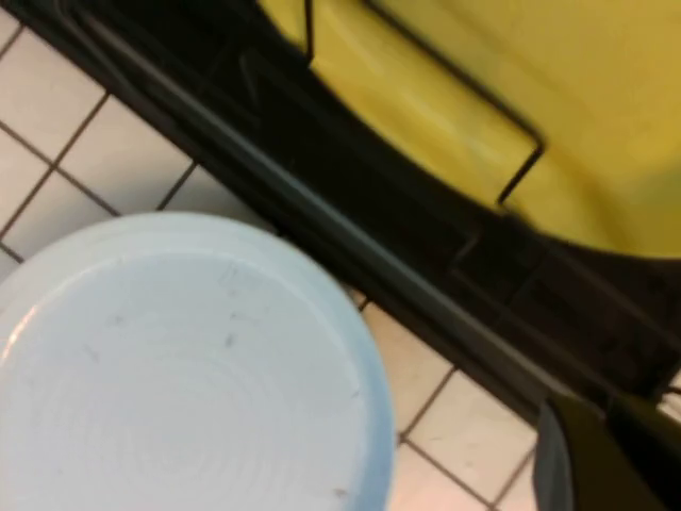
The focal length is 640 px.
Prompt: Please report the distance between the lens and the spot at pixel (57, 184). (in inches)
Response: Depth: 12.3 in.

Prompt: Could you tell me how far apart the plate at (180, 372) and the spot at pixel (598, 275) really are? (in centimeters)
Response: Around 19.7 cm.

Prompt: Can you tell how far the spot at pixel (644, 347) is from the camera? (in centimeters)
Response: Somewhere near 29.2 cm.

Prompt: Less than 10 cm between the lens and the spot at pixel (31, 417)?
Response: no

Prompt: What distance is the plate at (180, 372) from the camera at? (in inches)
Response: I'd say 11.9 in.

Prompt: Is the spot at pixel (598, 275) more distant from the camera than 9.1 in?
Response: yes

